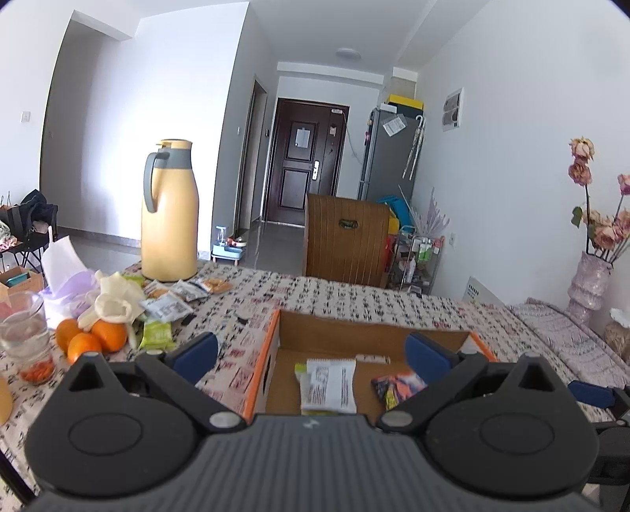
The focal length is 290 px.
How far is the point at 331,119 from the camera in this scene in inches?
176.82

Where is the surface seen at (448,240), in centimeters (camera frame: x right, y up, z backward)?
(101.4, 16.0, -203.2)

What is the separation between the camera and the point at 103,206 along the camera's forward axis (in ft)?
9.004

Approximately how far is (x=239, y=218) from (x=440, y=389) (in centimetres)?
401.0

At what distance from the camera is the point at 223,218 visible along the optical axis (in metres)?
3.142

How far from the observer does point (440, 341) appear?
448 millimetres

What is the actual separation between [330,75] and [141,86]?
2.880 m

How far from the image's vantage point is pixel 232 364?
400mm

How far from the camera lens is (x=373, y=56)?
323.6cm

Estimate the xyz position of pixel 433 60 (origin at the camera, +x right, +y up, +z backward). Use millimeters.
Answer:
(1353, 2247, -2509)

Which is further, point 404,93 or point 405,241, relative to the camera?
point 404,93

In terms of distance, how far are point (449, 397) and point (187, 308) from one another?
19.57 inches

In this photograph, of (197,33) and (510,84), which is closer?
(510,84)

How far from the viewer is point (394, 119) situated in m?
2.842

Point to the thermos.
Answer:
(169,212)

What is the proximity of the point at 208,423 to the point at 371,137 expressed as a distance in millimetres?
3307

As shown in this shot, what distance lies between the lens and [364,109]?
436.9 centimetres

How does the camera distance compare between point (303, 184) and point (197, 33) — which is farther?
point (303, 184)
